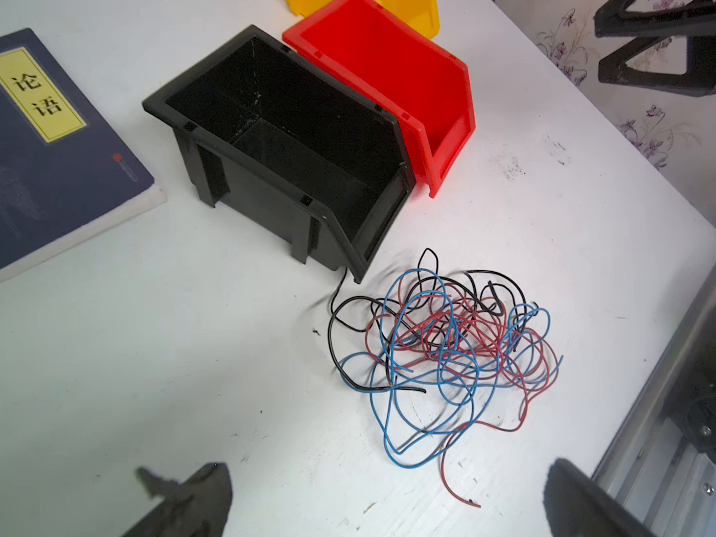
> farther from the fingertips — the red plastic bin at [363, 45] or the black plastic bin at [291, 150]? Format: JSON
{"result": "red plastic bin"}
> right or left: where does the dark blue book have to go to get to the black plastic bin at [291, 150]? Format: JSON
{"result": "right"}
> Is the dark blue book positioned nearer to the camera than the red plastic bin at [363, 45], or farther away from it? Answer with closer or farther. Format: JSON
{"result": "closer"}
